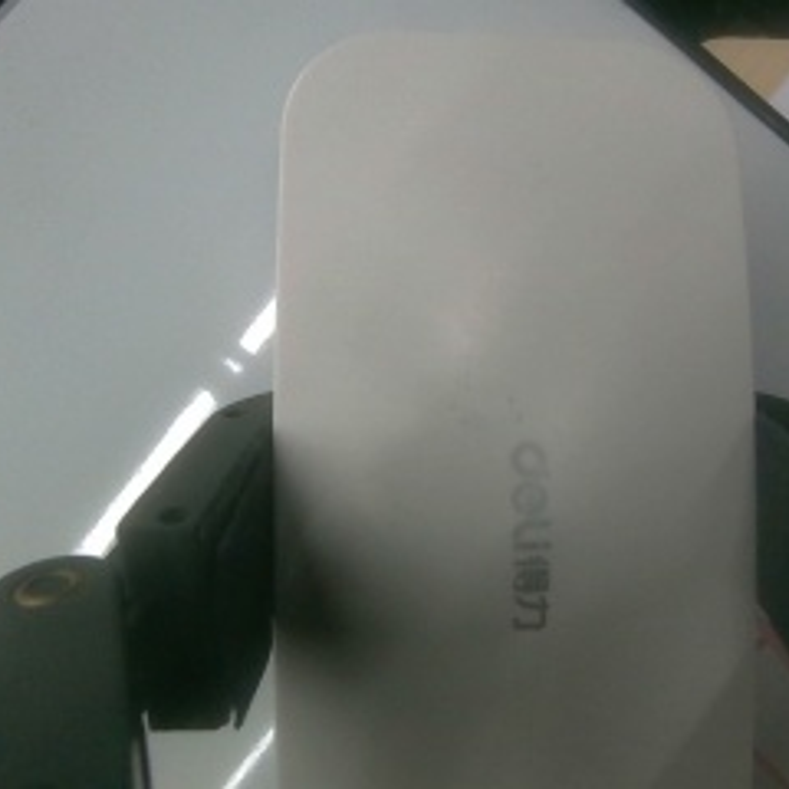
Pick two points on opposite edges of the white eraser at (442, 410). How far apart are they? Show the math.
Actual size ≈ 6.0 cm
Opposite edges: (274, 410), (751, 410)
Size in pixels = 751 - 274 = 477 px
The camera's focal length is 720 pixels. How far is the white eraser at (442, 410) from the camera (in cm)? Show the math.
Distance from the camera = focal length * actual size / size in pixels = 720 * 6.0 / 477 = 9.1 cm
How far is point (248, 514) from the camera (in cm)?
7.7
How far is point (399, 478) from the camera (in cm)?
8.6
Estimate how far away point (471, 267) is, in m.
0.089
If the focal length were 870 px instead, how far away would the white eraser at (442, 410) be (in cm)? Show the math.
Distance from the camera = focal length * actual size / size in pixels = 870 * 6.0 / 477 = 10.9 cm
